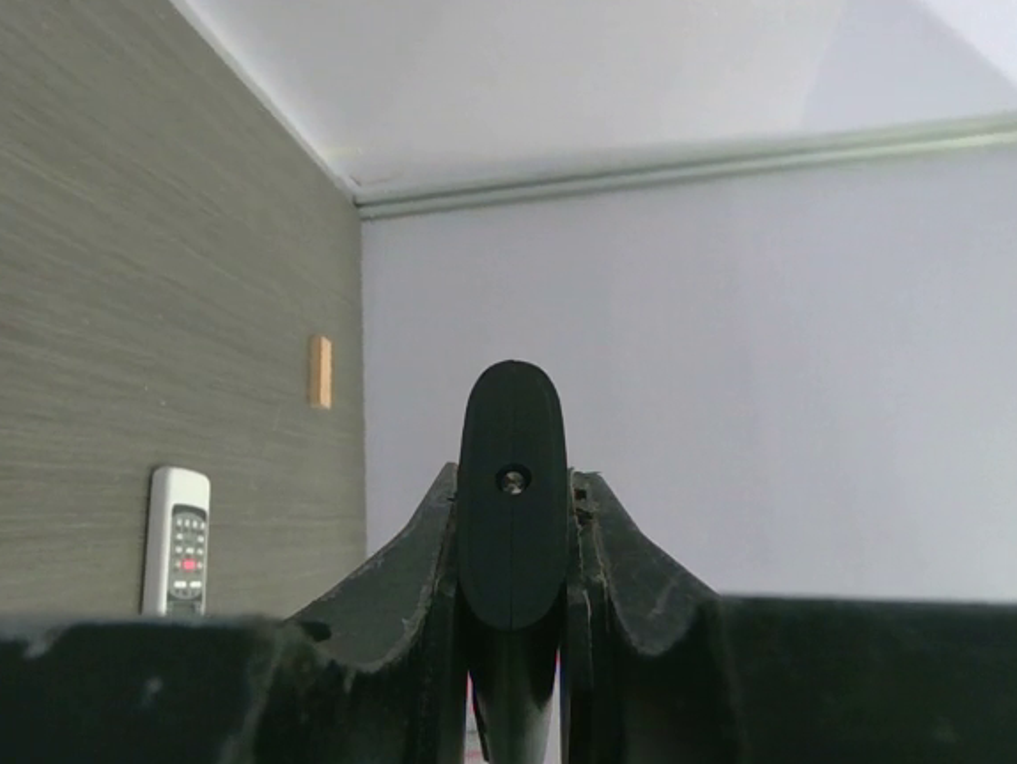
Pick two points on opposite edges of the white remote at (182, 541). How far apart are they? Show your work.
Real size ≈ 4.3 cm
Edges: (147, 539), (206, 543)
Size in pixels = √((206 - 147)² + (543 - 539)²) = 59 px
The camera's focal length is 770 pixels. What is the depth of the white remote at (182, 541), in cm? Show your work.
Distance from the camera = focal length · real size / size in pixels = 770 · 4.3 / 59 = 56.1 cm
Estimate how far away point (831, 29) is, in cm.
77.4
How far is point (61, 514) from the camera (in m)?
0.449
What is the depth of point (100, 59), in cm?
52.4
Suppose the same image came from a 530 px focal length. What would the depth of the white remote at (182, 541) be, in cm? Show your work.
Distance from the camera = focal length · real size / size in pixels = 530 · 4.3 / 59 = 38.6 cm
